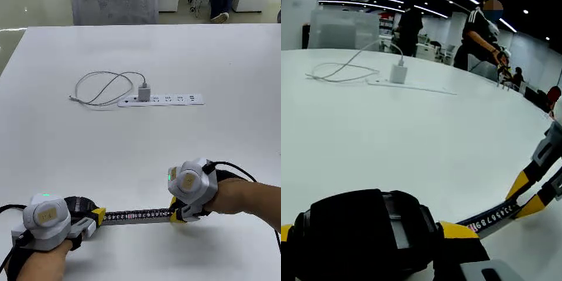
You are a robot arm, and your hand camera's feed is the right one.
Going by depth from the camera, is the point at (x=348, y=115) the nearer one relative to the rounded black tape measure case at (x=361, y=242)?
no

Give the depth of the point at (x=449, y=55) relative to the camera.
5.54 metres

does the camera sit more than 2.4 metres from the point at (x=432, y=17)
yes

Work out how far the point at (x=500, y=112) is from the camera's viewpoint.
0.62 metres

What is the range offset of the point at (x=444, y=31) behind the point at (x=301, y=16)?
2.97 metres

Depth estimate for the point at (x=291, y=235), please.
0.07 metres

